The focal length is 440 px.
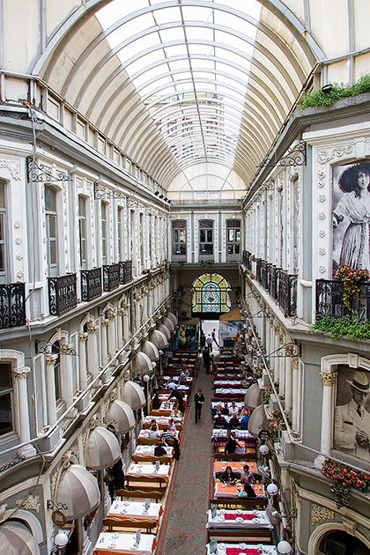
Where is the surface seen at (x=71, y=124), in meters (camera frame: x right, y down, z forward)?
(-3.21, -4.34, 12.38)

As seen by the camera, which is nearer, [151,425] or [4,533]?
[4,533]

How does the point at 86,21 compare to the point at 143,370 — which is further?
the point at 143,370

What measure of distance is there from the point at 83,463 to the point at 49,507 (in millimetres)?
2759

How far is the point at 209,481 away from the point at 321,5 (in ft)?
49.8

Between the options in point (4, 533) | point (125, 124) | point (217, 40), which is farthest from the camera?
point (125, 124)

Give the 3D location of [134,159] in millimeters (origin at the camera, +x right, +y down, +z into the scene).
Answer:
(-2417, -5655, 20812)

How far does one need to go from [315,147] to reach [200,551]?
11.2m

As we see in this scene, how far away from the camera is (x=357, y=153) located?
8336 millimetres

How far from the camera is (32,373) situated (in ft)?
31.1

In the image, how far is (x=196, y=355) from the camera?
29.4 meters

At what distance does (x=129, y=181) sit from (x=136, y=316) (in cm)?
630

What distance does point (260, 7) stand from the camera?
1145 centimetres

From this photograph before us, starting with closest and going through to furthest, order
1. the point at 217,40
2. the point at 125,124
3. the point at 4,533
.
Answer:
the point at 4,533 → the point at 217,40 → the point at 125,124

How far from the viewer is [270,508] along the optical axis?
12250 mm

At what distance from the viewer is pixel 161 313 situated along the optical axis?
28.1m

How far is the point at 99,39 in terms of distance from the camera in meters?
12.2

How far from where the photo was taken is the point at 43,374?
392 inches

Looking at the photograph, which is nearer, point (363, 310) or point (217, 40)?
point (363, 310)

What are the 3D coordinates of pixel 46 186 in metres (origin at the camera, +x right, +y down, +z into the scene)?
(-3.31, -2.17, 10.40)

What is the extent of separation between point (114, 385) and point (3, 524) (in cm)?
777

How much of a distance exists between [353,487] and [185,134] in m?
21.4

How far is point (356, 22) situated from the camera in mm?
8641
